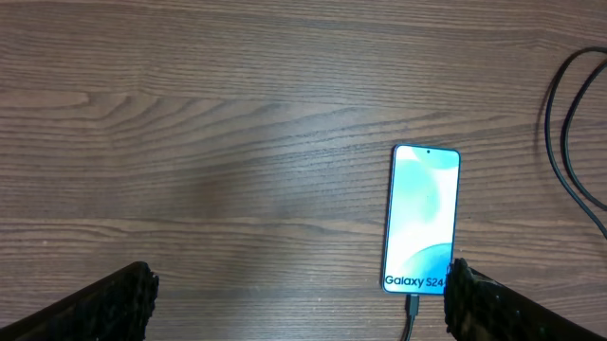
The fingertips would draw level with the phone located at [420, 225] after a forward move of 8 inches.
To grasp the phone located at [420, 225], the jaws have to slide right.
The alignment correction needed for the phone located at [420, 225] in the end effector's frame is 5 inches right and 5 inches down.
